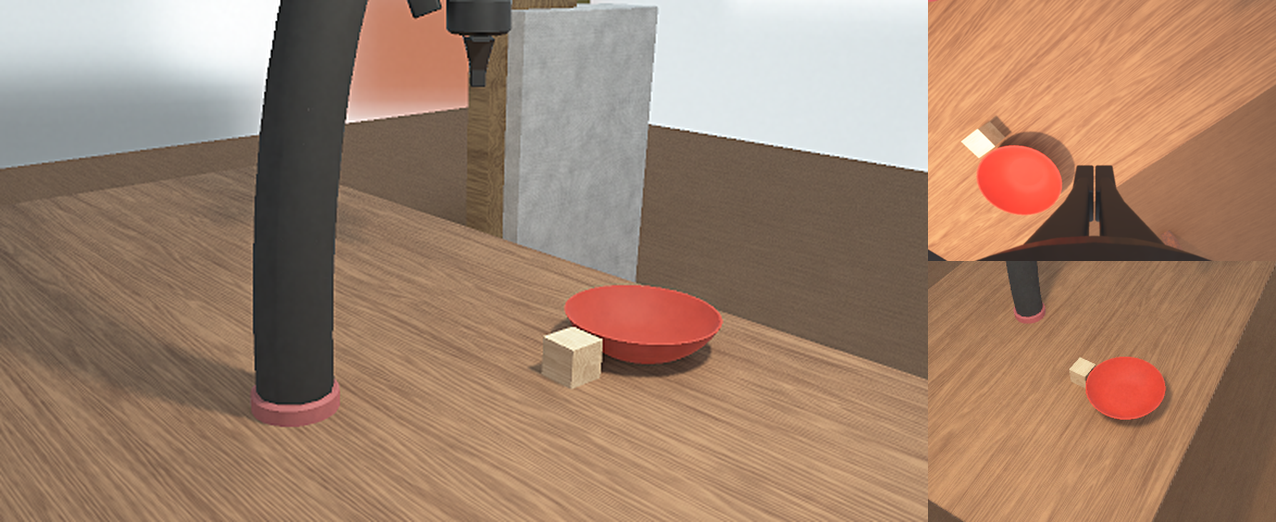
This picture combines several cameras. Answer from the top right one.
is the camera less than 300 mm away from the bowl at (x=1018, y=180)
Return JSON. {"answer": false}
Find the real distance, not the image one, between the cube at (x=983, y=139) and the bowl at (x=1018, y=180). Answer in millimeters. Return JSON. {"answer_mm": 139}
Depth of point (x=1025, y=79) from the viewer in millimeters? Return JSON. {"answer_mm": 349}
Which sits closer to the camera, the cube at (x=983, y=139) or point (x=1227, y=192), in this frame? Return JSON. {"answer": "cube at (x=983, y=139)"}
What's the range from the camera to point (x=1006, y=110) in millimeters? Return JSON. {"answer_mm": 368}
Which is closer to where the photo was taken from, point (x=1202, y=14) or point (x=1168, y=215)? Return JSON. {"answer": "point (x=1202, y=14)"}
